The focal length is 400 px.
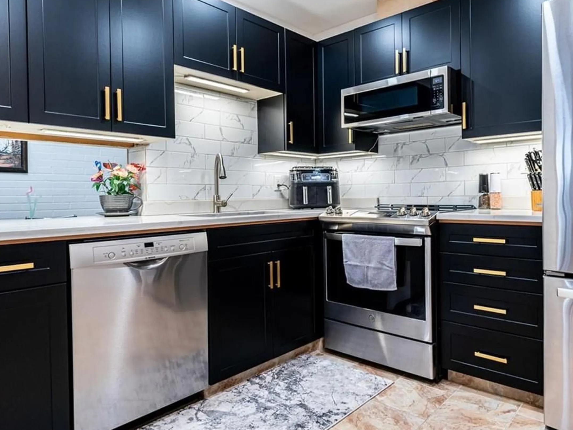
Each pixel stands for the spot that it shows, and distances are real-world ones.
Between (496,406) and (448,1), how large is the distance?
2.48 meters

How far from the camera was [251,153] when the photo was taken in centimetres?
339

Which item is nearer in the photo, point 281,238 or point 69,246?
point 69,246

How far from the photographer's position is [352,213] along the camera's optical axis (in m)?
2.80

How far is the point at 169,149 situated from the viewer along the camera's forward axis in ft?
9.37

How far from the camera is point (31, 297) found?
170cm

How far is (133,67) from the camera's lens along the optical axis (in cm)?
234

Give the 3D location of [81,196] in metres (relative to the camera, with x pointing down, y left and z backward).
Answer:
(-0.11, 1.19, -2.55)

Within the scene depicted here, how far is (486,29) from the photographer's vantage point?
7.76 feet

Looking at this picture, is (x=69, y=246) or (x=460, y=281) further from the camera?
(x=460, y=281)

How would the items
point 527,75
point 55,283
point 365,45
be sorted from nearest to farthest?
1. point 55,283
2. point 527,75
3. point 365,45

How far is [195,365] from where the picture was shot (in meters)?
2.23

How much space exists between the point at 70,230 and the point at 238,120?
70.9 inches

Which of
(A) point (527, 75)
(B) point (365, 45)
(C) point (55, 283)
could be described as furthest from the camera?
(B) point (365, 45)

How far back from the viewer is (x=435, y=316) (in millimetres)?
2333

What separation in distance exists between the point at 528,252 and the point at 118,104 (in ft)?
7.59

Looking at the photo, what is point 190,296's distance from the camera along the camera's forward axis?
86.2 inches

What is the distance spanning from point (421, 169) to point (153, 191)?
1.95 metres

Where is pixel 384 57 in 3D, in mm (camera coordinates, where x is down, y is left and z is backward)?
(-1172, -748, -2897)

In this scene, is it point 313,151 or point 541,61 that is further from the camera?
point 313,151

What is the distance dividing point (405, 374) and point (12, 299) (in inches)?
81.2

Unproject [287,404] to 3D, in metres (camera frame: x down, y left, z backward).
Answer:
(1.00, -0.03, -2.19)

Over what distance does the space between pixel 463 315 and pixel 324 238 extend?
1052 millimetres
